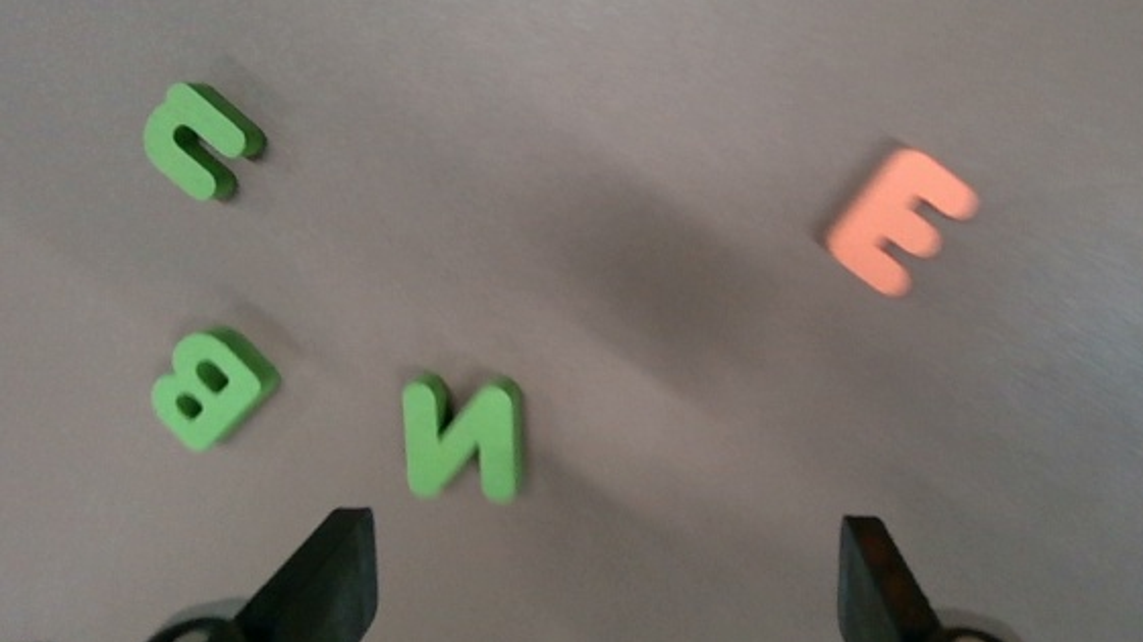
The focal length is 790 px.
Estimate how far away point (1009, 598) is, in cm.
20.9
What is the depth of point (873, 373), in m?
0.20
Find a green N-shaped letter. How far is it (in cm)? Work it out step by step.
Position in the image: (485, 426)
Edges: (406, 439), (522, 439)
Span in pixels = 522 - 406 = 116 px
True span ~ 3.2 cm
Distance from the camera = focal length * true span / span in pixels = 790 * 3.2 / 116 = 21.8 cm
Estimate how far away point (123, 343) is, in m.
0.22
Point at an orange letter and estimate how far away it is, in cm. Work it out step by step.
Position in the image: (881, 215)
Edges: (858, 274), (945, 169)
Span in pixels = sqrt((945 - 858)**2 + (274 - 169)**2) = 136 px
True span ~ 3.2 cm
Distance from the camera = focal length * true span / span in pixels = 790 * 3.2 / 136 = 18.6 cm
